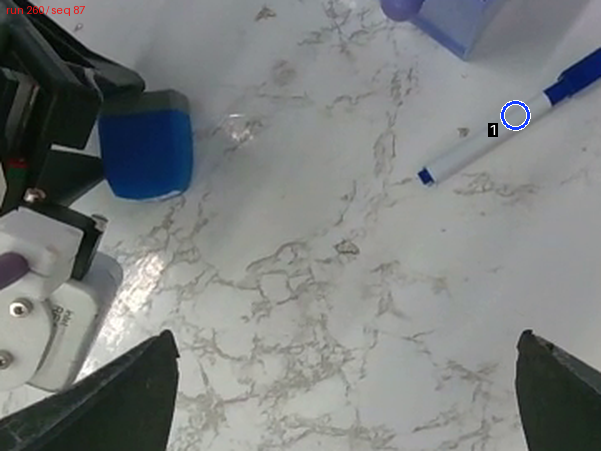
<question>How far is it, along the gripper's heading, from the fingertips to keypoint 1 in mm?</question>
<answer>175</answer>
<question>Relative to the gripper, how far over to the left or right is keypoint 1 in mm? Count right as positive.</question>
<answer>81</answer>
